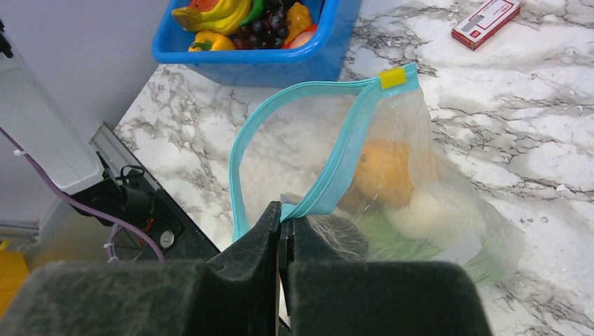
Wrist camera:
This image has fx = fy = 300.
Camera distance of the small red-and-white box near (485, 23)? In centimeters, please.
37 cm

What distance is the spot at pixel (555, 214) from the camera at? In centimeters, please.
30 cm

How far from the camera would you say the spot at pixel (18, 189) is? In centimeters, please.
64 cm

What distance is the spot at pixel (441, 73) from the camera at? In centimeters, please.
39 cm

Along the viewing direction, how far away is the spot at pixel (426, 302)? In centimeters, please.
3 cm

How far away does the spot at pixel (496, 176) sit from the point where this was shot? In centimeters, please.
33 cm

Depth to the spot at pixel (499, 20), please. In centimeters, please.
37 cm

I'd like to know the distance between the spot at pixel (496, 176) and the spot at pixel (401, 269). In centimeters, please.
37 cm

